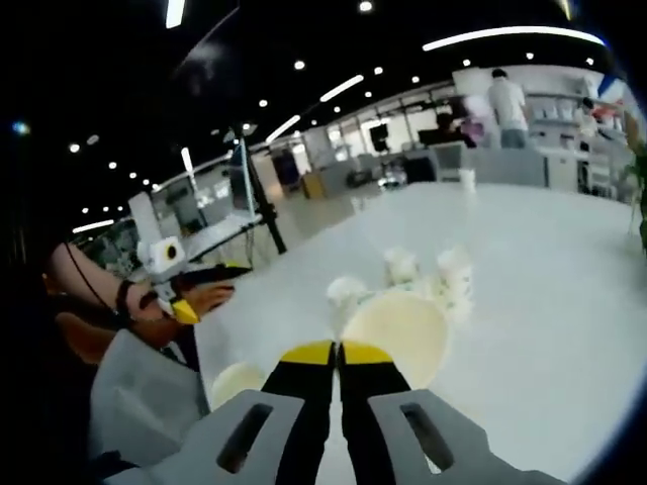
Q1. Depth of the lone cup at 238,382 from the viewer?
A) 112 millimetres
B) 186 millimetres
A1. B

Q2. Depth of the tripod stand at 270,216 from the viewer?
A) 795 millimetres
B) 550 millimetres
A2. A

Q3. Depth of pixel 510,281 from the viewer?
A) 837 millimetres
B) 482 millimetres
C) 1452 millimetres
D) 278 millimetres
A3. D

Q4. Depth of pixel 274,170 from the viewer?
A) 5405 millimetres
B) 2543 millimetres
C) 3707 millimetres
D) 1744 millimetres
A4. A

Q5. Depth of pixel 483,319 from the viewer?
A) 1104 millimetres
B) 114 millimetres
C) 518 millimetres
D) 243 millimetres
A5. D

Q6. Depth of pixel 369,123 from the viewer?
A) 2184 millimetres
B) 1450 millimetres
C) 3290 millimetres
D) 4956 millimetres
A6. D

